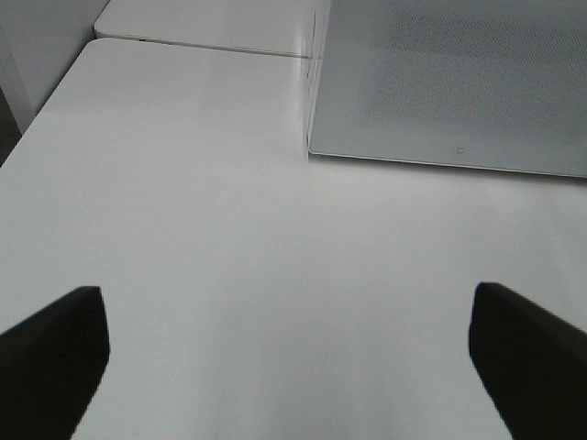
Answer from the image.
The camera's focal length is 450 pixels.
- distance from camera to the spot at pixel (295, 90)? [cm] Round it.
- About 63 centimetres
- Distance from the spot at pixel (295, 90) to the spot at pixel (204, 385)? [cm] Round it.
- About 41 centimetres
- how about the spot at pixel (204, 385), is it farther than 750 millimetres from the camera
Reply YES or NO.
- NO
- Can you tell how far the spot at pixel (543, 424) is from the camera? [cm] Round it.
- About 9 centimetres
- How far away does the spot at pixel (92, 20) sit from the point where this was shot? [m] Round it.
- About 0.69 metres
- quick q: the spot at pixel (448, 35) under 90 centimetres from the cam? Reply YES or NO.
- YES
